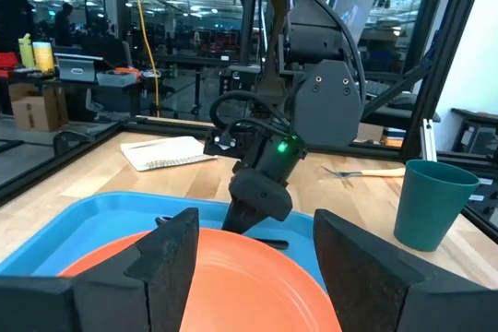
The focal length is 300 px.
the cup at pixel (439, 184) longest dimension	12.5 centimeters.
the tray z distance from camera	41.9 centimeters.
